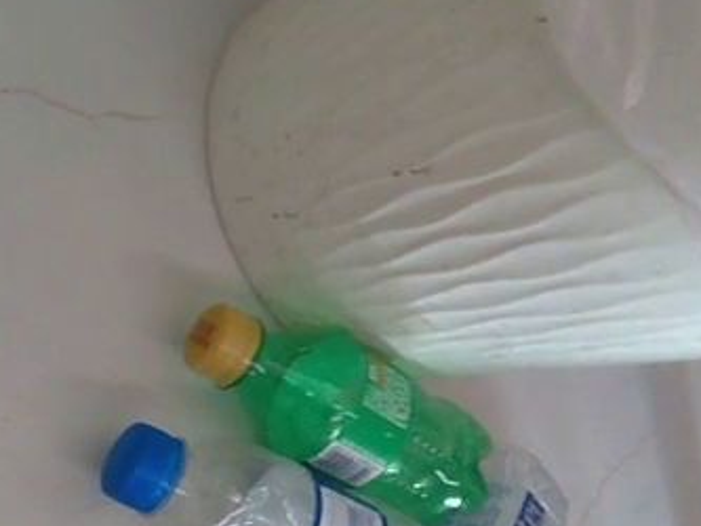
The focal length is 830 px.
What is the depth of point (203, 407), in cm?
35.8
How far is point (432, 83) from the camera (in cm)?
27.5
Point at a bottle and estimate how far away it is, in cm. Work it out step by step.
Pixel: (331, 405)
Endpoints: (311, 465), (371, 349)
Apparent size = √((371 − 311)² + (465 − 349)²) = 131 px
Physical size ≈ 5.5 cm
Depth = focal length × physical size ÷ apparent size = 830 × 5.5 ÷ 131 = 34.8 cm
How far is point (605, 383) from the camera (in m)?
0.59
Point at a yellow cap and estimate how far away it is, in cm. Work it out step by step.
Pixel: (224, 341)
Endpoints: (205, 375), (240, 313)
Apparent size = √((240 − 205)² + (375 − 313)²) = 71 px
Physical size ≈ 2.8 cm
Depth = focal length × physical size ÷ apparent size = 830 × 2.8 ÷ 71 = 32.7 cm
